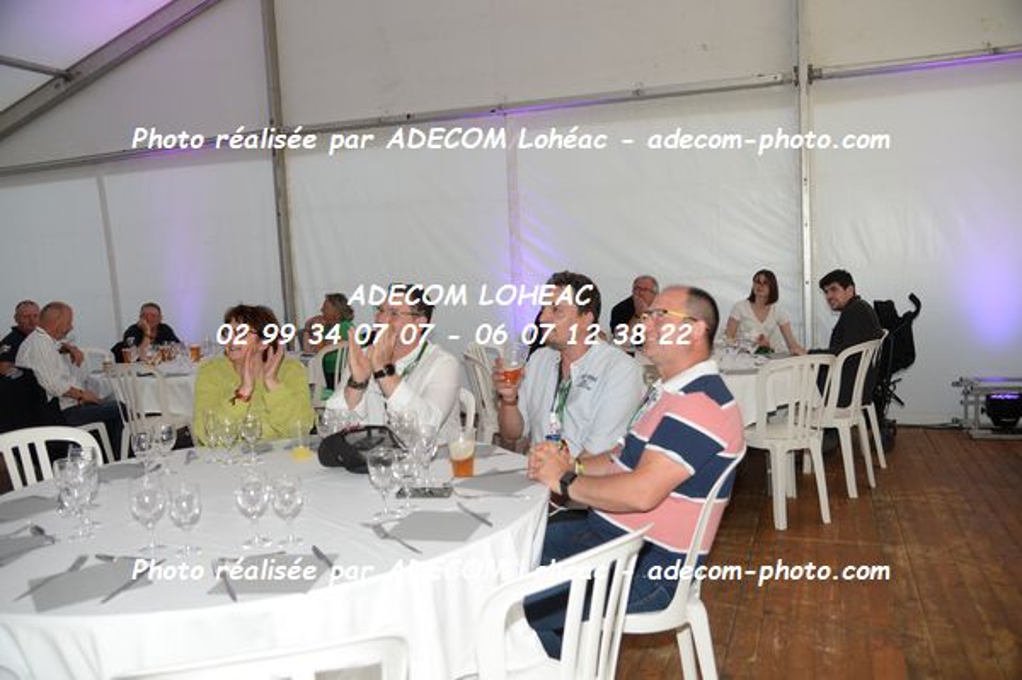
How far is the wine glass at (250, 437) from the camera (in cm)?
256.6
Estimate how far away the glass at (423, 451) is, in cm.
245.1
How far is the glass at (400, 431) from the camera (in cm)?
247.0
